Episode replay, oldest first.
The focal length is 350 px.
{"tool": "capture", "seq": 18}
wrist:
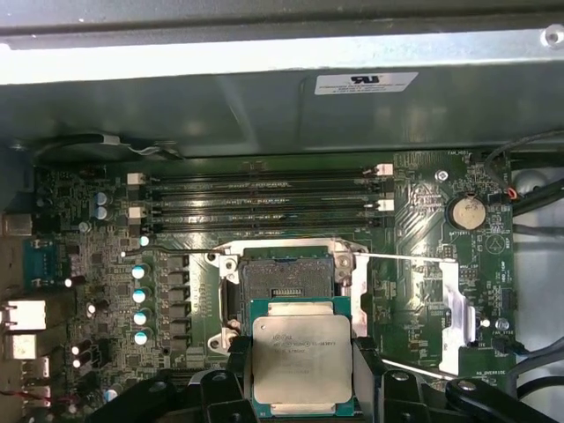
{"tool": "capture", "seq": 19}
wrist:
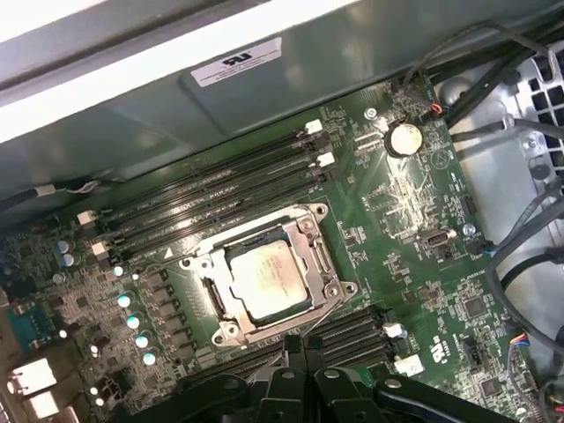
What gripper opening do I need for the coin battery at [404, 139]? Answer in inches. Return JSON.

{"result_in": 0.9}

